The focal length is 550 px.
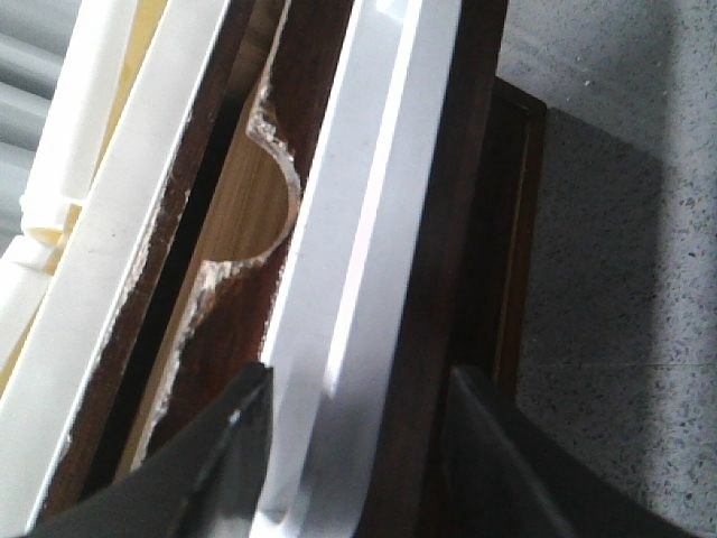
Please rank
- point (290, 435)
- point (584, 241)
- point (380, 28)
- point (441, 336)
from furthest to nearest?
point (584, 241) → point (380, 28) → point (441, 336) → point (290, 435)

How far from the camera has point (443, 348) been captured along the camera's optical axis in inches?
6.13

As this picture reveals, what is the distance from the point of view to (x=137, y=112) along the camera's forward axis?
0.260 m

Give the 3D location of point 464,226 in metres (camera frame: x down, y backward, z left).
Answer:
(-0.006, -0.168, -0.032)

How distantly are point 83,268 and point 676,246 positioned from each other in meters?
0.258

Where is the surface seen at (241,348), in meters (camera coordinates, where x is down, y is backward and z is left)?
(0.026, -0.143, 0.031)

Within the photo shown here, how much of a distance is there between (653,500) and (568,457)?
0.175 m

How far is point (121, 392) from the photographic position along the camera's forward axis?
23.0 centimetres

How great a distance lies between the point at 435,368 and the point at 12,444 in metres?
0.171

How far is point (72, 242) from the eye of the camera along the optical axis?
0.239 m

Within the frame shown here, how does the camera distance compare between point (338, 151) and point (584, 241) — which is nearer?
point (338, 151)

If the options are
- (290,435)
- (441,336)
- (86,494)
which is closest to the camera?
(290,435)

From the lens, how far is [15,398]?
21.8cm

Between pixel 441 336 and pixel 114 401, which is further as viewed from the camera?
pixel 114 401

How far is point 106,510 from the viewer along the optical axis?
6.4 centimetres

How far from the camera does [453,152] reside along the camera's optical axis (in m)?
0.167

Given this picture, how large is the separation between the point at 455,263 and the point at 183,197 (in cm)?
14.4

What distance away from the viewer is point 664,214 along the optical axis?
25.8 centimetres

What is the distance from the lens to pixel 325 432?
115mm

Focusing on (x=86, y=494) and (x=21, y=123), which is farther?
(x=21, y=123)

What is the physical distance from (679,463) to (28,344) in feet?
0.852

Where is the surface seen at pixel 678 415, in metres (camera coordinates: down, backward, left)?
(0.066, -0.220, -0.126)

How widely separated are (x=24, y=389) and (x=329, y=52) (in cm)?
17.6
